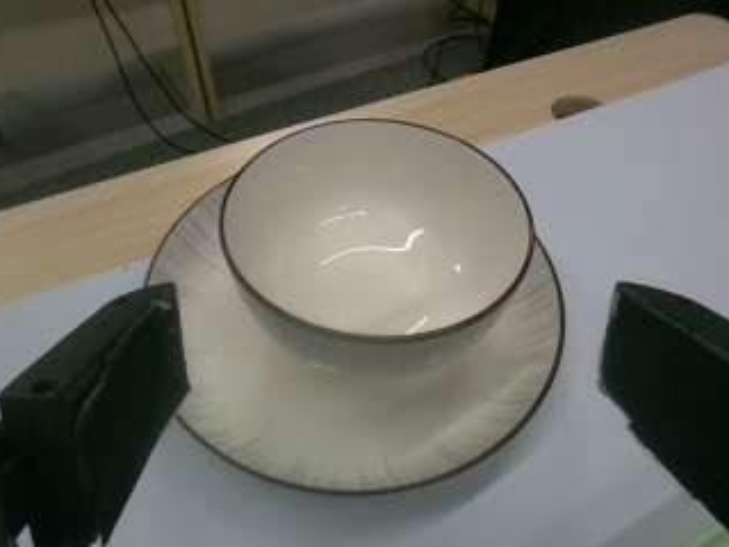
[request] Tell me how far it is between point [219, 254] and the saucer at [235, 429]. I need it in mm. Tell me briefly.
[reply] Best guess: 93mm.
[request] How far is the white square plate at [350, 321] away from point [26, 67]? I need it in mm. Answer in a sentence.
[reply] No white square plate in view, so I can't say.
